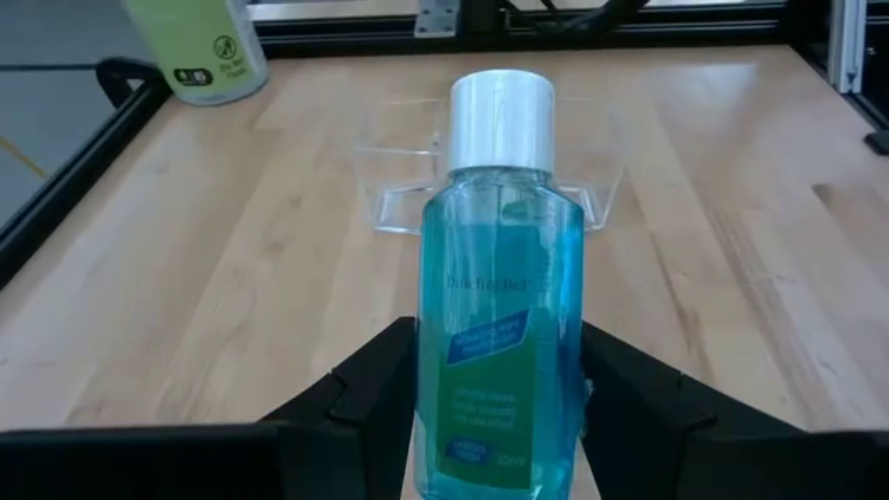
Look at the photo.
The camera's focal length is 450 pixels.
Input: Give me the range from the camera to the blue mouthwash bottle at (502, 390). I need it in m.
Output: 0.080 meters
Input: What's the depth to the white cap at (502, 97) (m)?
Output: 0.087 meters
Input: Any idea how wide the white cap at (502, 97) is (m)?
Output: 0.020 meters
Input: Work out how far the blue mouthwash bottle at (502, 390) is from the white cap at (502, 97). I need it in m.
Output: 0.055 meters
